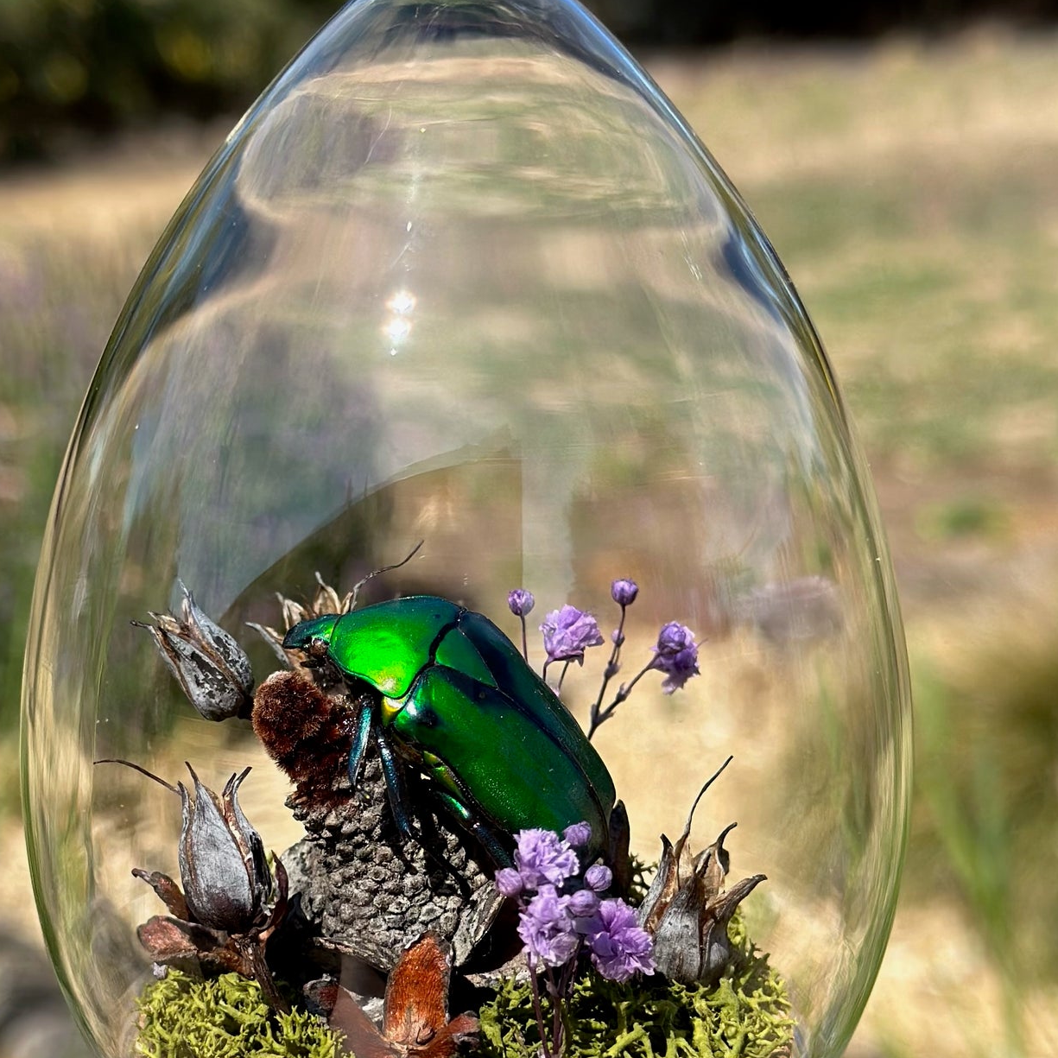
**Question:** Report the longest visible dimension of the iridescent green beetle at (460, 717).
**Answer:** 31 millimetres

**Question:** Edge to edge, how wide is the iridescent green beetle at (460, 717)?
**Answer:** 18 millimetres

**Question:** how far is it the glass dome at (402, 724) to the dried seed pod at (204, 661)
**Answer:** 20 millimetres

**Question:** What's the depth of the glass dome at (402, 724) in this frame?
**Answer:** 198 millimetres

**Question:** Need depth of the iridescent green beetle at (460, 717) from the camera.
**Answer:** 197 millimetres

